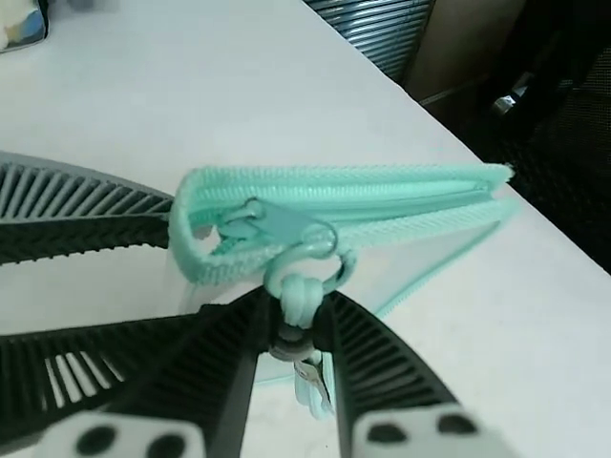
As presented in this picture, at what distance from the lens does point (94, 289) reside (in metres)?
0.29

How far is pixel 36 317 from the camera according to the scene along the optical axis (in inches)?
10.76

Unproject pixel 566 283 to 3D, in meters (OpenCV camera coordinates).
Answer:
(0.227, 0.049, 0.390)

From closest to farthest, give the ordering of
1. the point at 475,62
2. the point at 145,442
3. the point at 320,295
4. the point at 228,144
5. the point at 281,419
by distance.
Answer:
the point at 145,442 → the point at 320,295 → the point at 281,419 → the point at 228,144 → the point at 475,62

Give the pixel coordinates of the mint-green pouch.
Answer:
[382, 204]

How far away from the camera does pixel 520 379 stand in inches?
13.09

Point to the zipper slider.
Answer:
(287, 230)

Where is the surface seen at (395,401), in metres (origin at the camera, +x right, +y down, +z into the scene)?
(0.016, 0.033, 0.083)

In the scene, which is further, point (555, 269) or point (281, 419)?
point (555, 269)

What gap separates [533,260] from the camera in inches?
15.62

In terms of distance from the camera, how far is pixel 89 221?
14.8 centimetres

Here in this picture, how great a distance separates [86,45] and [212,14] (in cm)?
14.1

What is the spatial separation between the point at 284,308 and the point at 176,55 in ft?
1.27

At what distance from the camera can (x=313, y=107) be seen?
441 millimetres

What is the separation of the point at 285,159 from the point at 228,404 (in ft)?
1.05

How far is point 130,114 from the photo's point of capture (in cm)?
37.9

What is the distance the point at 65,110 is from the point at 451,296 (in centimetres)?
36.0

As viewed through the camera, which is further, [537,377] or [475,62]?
[475,62]

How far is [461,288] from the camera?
1.195 feet
